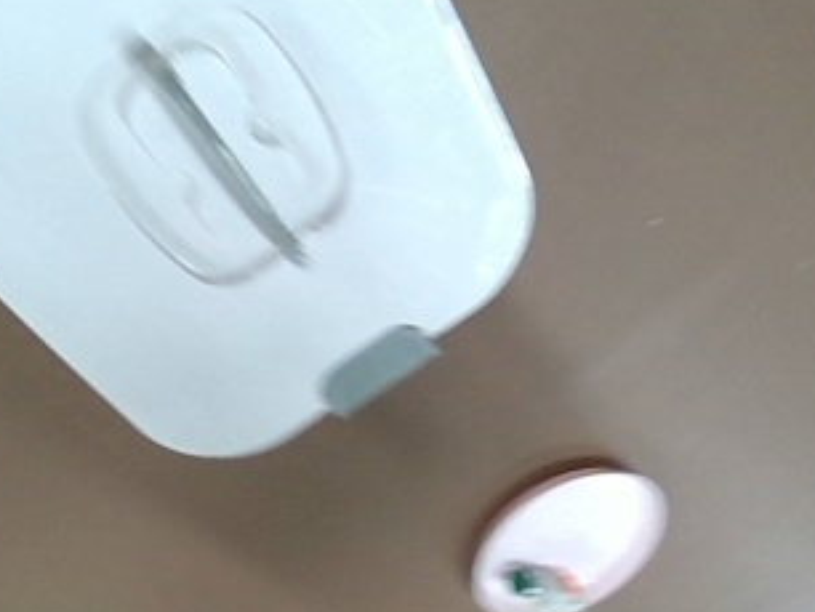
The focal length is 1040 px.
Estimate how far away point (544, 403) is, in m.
0.839
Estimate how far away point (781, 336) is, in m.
0.878
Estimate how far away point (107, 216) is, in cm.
46.0
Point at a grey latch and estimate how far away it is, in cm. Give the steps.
Location: (403, 347)
Opposite edges: (326, 404), (425, 335)
Size in the image = √((425 - 326)² + (404 - 335)²) = 121 px
Real size ≈ 6.4 cm
Distance = focal length · real size / size in the image = 1040 · 6.4 / 121 = 55.0 cm
